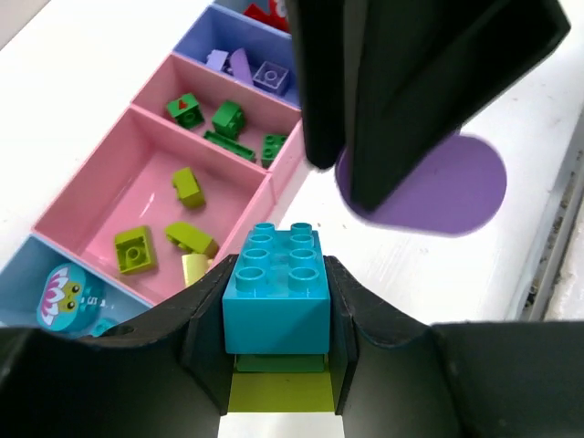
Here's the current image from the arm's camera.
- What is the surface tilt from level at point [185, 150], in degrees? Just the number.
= 88
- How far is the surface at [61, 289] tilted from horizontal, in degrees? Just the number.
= 1
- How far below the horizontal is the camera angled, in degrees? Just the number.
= 71
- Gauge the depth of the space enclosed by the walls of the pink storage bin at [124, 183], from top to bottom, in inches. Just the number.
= 2.7
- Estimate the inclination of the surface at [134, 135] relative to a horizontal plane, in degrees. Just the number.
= 88
